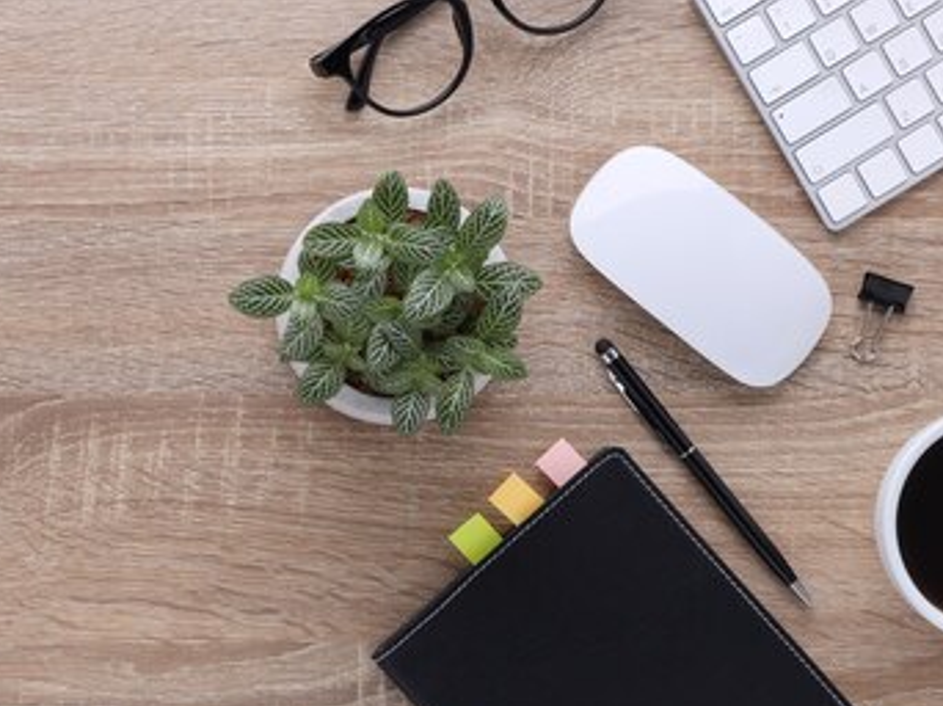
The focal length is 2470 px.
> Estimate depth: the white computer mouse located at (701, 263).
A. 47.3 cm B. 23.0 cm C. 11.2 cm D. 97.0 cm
D
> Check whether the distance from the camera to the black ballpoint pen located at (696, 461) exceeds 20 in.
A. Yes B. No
A
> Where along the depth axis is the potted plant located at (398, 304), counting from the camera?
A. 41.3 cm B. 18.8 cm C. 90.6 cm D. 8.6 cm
C
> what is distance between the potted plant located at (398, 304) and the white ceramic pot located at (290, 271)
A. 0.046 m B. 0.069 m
B
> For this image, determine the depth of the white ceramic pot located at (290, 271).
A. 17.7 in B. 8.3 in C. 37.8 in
C
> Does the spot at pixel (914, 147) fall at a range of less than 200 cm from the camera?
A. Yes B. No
A
